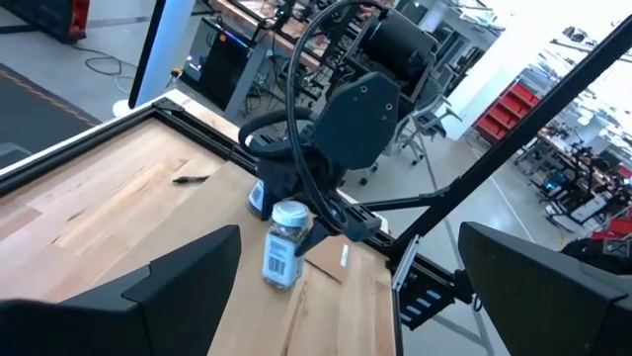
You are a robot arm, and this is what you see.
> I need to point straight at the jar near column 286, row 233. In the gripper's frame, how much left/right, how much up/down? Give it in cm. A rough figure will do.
5 centimeters left; 13 centimeters down
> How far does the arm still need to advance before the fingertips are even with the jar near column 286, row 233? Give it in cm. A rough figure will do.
24 centimeters
